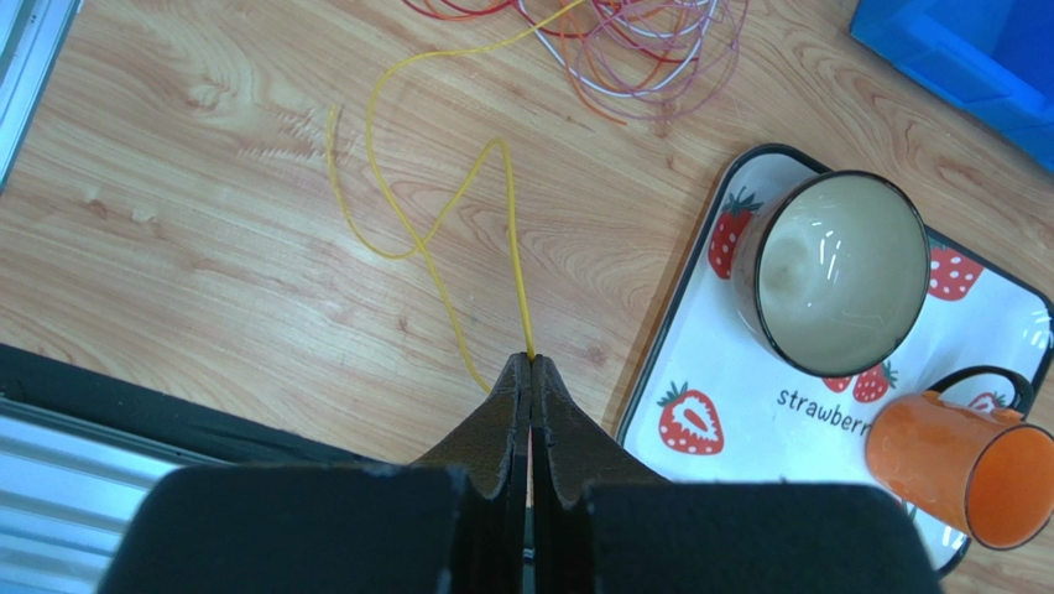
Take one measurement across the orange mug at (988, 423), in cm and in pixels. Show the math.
Actual size ≈ 11.7 cm
Opposite edges: (934, 516), (1018, 373)
Size in pixels = sqrt((1018 - 934)^2 + (516 - 373)^2) = 166 px
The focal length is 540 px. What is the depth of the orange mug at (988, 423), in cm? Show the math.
Distance from the camera = focal length * actual size / size in pixels = 540 * 11.7 / 166 = 38.1 cm
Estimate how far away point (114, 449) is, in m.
0.30
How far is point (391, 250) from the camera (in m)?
0.33
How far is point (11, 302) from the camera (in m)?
0.28
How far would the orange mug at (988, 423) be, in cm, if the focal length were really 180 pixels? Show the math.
Distance from the camera = focal length * actual size / size in pixels = 180 * 11.7 / 166 = 12.7 cm
